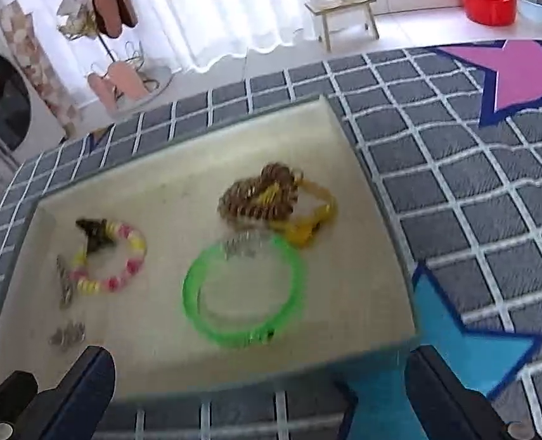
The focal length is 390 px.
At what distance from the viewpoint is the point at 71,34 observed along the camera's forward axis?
1.509 m

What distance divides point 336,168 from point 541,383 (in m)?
0.201

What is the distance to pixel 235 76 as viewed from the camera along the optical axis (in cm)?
166.3

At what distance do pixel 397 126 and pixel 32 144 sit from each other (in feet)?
5.645

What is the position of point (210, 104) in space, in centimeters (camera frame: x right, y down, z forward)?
(-6.3, -12.4, 40.0)

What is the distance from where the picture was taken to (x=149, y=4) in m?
1.560

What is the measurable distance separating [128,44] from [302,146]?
177.6cm

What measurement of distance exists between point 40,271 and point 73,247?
0.041 meters

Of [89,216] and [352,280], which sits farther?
[89,216]

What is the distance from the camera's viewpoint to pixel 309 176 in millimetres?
287

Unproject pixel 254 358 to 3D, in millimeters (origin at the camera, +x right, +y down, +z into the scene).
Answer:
(-9, 76, 205)

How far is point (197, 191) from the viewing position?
31.0cm

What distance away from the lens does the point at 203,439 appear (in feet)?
0.603

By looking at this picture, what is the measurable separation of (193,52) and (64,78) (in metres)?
0.711

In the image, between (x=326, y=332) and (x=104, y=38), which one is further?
(x=104, y=38)

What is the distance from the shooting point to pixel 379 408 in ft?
0.564

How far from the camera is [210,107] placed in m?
0.397

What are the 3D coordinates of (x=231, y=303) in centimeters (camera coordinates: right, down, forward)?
(-2.4, 5.0, 23.2)

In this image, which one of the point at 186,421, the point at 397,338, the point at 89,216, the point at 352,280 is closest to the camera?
the point at 397,338

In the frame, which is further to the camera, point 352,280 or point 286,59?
point 286,59

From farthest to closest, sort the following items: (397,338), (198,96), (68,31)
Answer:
(68,31) → (198,96) → (397,338)

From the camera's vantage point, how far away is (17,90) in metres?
1.443

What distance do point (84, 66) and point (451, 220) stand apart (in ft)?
6.677
